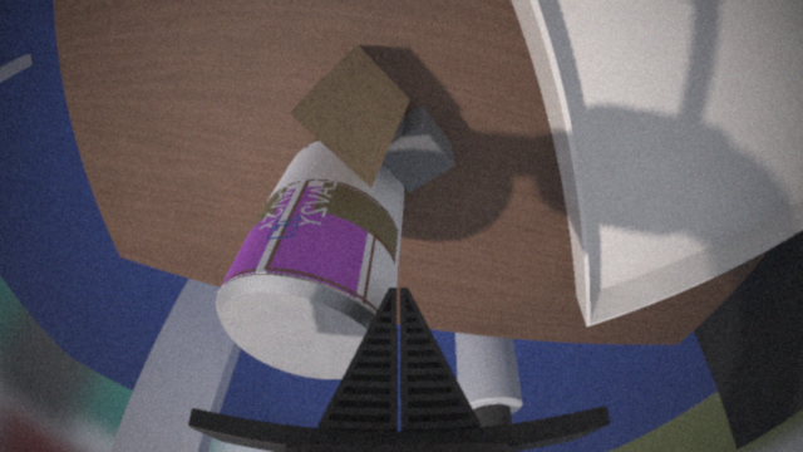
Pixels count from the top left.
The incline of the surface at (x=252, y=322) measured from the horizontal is 0 degrees.
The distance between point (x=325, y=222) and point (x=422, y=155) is 61 millimetres.
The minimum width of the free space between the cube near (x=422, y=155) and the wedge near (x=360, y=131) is 5 millimetres.
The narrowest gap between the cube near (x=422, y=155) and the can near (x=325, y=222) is 5 millimetres.
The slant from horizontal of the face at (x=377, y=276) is 90 degrees.
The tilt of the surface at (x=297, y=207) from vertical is 0 degrees.
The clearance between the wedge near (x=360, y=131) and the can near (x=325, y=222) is 17 millimetres.
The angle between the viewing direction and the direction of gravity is 40 degrees.
